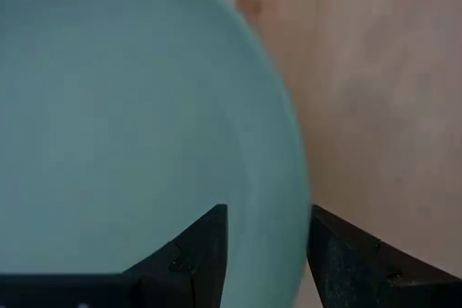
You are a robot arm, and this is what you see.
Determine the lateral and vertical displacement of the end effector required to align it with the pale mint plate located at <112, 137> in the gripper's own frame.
left: 0.072 m, then up: 0.021 m
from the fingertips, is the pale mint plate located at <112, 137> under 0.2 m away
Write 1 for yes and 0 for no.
1
